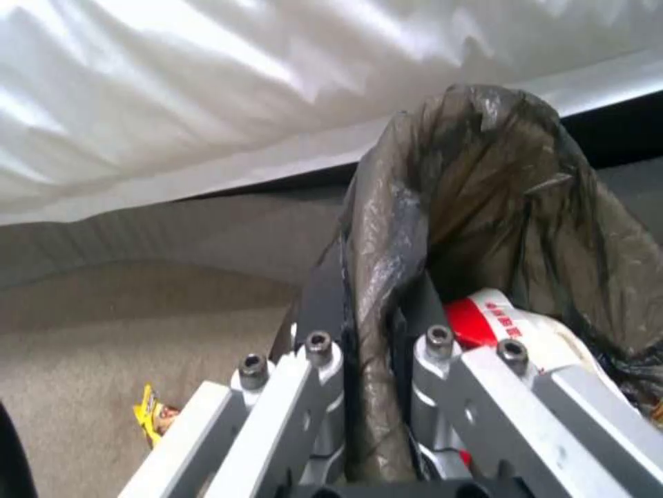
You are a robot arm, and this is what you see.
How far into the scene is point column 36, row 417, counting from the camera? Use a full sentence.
The distance from the camera to point column 36, row 417 comes out to 0.593 m.
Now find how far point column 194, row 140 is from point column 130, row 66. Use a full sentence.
Measured point to point, point column 130, row 66 and point column 194, row 140 are 0.082 m apart.
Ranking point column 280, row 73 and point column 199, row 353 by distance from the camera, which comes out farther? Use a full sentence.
When point column 280, row 73 and point column 199, row 353 are compared by camera distance, the farther is point column 199, row 353.
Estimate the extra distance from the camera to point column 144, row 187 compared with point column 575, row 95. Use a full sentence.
The depth offset of point column 144, row 187 relative to point column 575, row 95 is 0.093 m.
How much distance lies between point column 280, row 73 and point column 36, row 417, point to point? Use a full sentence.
The distance separating point column 280, row 73 and point column 36, row 417 is roughly 0.642 m.
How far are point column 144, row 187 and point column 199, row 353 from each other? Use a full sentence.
Going straight from point column 144, row 187 to point column 199, row 353 covers 0.284 m.
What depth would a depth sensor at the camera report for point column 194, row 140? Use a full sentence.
Point column 194, row 140 lies at roughly 0.393 m from the camera.
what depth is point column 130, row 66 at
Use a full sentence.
Relative to the camera, point column 130, row 66 sits at a depth of 0.342 m.
